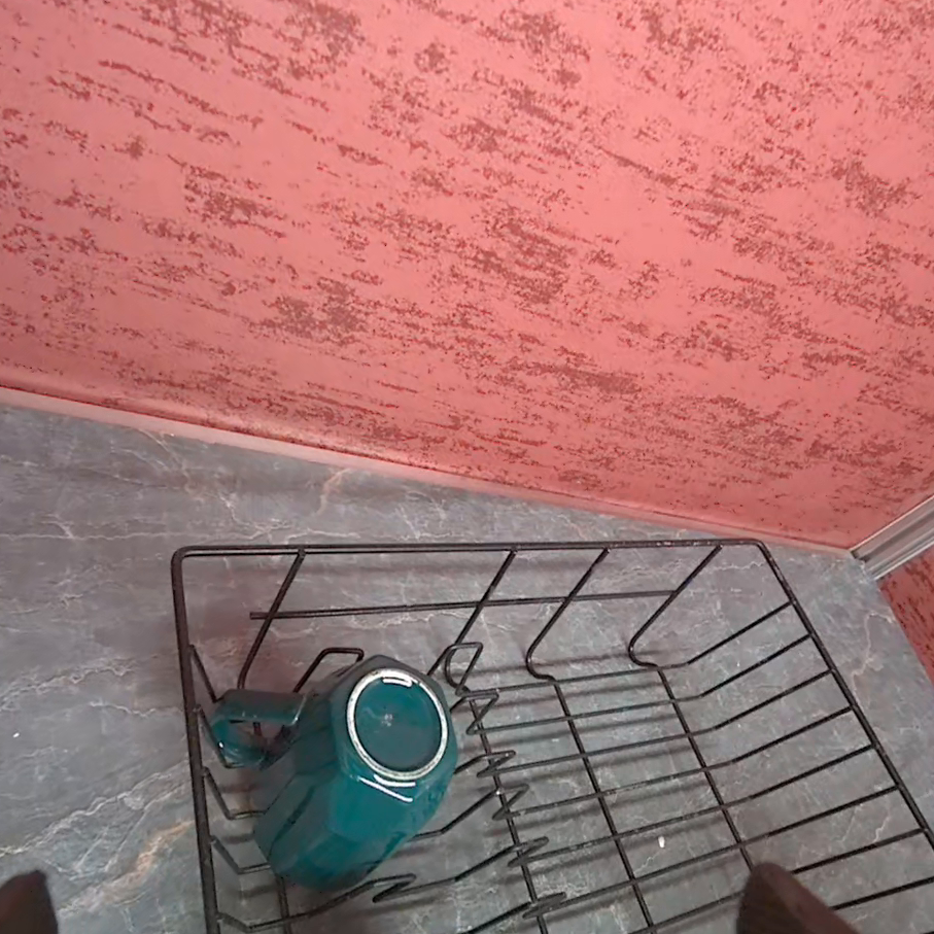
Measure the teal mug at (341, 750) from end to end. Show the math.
Physical span ≈ 7.9 cm
Endpoints: (314, 685), (386, 857)
Apparent span = √((386 − 314)² + (857 − 685)²) = 186 px
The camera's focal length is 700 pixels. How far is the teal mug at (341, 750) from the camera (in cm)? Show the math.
Distance = focal length × physical span / apparent span = 700 × 7.9 / 186 = 29.7 cm
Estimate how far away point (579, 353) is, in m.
0.55
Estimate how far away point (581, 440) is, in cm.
63.1
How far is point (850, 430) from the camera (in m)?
0.68
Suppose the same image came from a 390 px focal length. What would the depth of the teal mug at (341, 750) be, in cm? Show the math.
Distance = focal length × physical span / apparent span = 390 × 7.9 / 186 = 16.6 cm
